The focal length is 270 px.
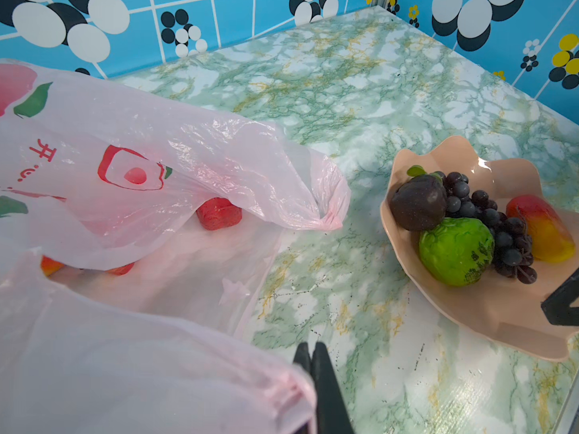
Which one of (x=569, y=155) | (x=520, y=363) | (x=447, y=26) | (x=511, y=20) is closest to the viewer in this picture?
(x=520, y=363)

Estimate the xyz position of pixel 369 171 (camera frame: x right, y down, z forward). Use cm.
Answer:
(12.3, -6.5, 39.2)

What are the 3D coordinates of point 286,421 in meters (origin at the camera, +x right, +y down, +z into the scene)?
(0.000, 0.044, 0.064)

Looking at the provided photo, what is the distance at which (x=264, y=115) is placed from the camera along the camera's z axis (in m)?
0.443

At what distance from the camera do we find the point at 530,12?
1.644 feet

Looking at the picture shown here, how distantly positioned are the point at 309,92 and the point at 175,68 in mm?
248

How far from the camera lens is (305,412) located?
0.067 meters

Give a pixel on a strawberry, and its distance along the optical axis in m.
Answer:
[218,212], 0.309 m

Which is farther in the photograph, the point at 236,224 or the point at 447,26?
the point at 447,26

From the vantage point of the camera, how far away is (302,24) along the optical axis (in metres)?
0.648

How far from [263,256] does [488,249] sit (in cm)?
23.6

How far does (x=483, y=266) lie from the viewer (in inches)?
9.95

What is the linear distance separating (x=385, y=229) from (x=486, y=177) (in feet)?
0.657

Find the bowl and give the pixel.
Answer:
(490, 316)

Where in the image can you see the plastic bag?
[142, 118]

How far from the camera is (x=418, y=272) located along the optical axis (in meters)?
0.278

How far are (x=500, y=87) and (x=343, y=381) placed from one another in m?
0.639

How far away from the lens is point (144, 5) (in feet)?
1.497

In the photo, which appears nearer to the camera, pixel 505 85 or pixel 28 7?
pixel 28 7

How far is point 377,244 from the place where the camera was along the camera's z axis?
333mm
